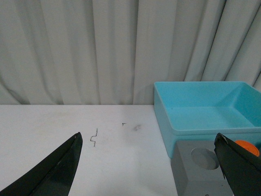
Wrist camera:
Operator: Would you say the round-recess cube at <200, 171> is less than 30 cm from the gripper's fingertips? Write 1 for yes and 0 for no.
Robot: 1
